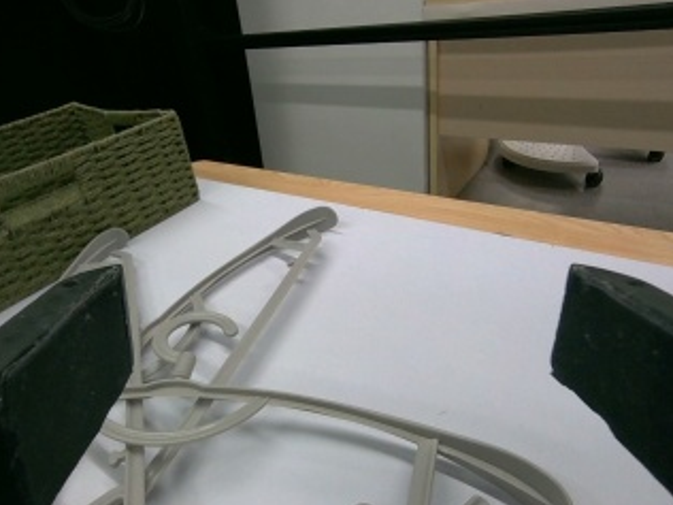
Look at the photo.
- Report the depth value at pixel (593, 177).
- 180.9 cm
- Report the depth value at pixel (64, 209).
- 46.5 cm
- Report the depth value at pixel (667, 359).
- 7.6 cm
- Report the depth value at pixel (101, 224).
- 50.0 cm
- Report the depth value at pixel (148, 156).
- 53.3 cm
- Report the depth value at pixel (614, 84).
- 125.9 cm
